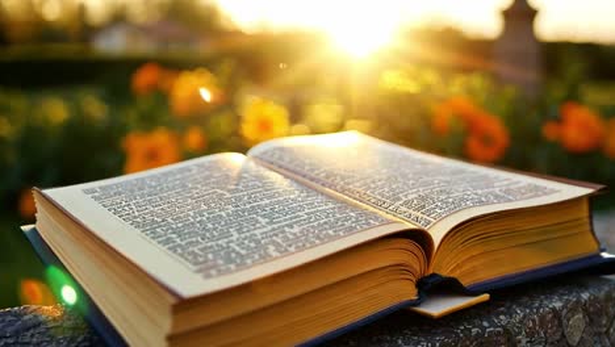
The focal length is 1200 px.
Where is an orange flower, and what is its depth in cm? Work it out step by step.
Position in the image: (476, 128)
Edge pixels: (438, 105), (505, 151)
Span in the image = sqrt((505 - 438)^2 + (151 - 105)^2) = 81 px
True span: about 8.5 cm
Depth = focal length * true span / span in the image = 1200 * 8.5 / 81 = 125.9 cm
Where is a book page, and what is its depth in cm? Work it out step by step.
Position in the image: (217, 222)
Edge pixels: (44, 191), (404, 228)
Span in the image = sqrt((404 - 44)^2 + (228 - 191)^2) = 362 px
True span: about 21.6 cm
Depth = focal length * true span / span in the image = 1200 * 21.6 / 362 = 71.6 cm
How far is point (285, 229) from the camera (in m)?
0.708
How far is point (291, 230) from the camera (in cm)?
70.7
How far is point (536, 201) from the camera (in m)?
0.757
